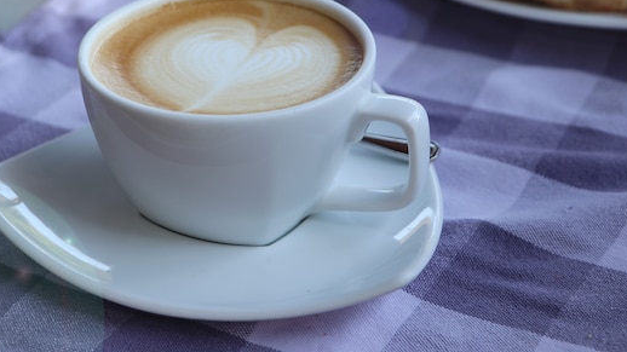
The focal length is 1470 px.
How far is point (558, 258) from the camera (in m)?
0.491
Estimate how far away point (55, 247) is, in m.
0.475
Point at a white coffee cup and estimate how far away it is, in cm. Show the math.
Position in the image: (243, 140)
Opposite edges: (81, 78), (427, 150)
Apparent size = sqrt((427 - 81)^2 + (150 - 78)^2) = 353 px
True size ≈ 11.4 cm
Depth = focal length * true size / apparent size = 1470 * 11.4 / 353 = 47.5 cm
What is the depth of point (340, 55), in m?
0.493
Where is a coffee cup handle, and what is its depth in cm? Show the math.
Position in the image: (416, 157)
Opposite edges: (361, 209), (414, 101)
Apparent size = sqrt((414 - 361)^2 + (209 - 101)^2) = 120 px
True size ≈ 3.9 cm
Depth = focal length * true size / apparent size = 1470 * 3.9 / 120 = 47.8 cm
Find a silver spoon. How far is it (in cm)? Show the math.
Position in the image: (398, 146)
Opposite edges: (362, 139), (438, 154)
Apparent size = sqrt((438 - 362)^2 + (154 - 139)^2) = 77 px
True size ≈ 2.8 cm
Depth = focal length * true size / apparent size = 1470 * 2.8 / 77 = 53.5 cm
